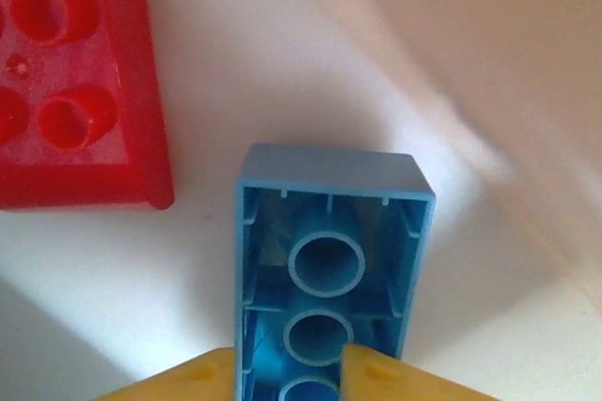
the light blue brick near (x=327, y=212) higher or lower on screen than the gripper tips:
Higher.
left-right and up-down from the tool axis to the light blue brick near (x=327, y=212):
7 millimetres right, 33 millimetres up.
